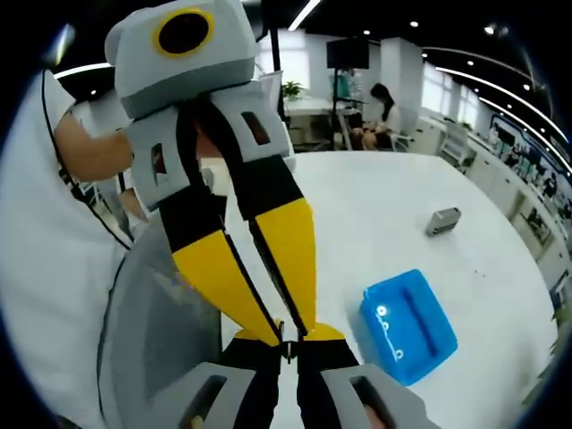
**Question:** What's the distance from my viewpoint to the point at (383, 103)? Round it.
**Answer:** 1.55 meters

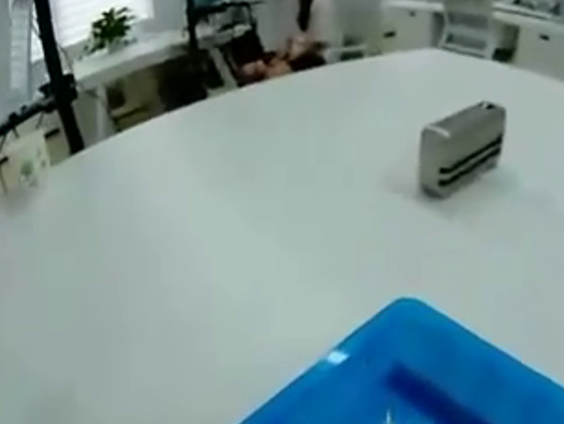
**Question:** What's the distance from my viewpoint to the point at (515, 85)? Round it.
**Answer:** 0.65 meters

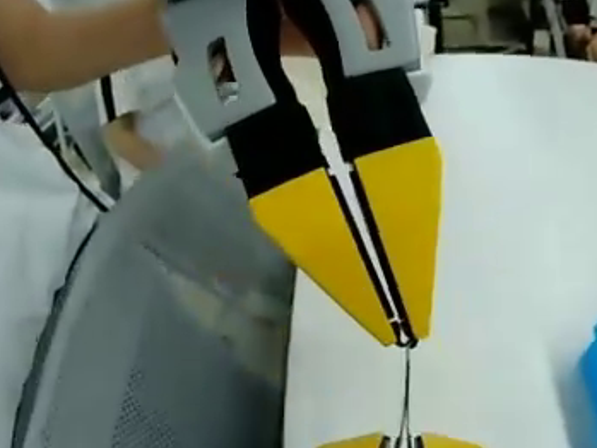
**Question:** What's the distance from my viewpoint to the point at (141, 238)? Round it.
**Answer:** 0.28 meters

